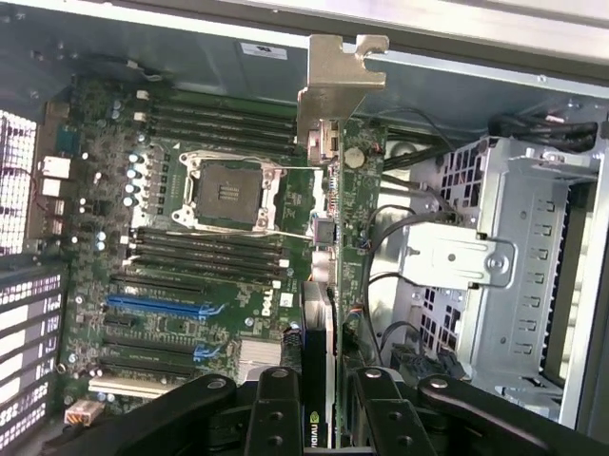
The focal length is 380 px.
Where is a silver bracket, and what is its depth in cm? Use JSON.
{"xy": [447, 256], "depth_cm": 28.8}
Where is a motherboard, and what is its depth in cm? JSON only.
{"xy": [200, 218], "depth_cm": 35.9}
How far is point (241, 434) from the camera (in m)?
0.095
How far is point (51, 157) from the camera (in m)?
0.336
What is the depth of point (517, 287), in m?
0.292
